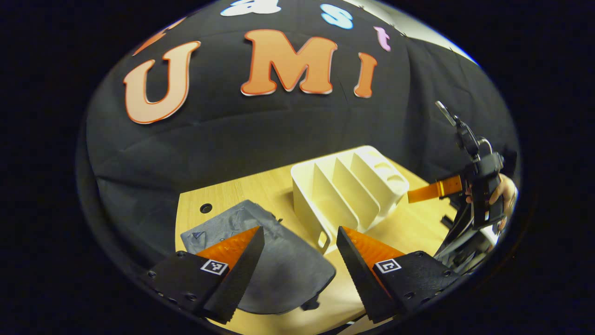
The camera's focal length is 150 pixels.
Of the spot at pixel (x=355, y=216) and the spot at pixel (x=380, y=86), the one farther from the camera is the spot at pixel (x=380, y=86).
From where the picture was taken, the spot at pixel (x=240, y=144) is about 530 mm away.
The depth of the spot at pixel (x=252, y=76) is 360 mm.
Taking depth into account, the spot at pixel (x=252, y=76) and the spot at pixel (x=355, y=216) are 535 mm apart.
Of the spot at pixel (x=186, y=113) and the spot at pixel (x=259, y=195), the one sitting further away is the spot at pixel (x=259, y=195).
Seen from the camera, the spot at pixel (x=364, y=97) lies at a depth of 617 mm.
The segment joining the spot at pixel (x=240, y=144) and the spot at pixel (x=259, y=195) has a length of 236 mm.
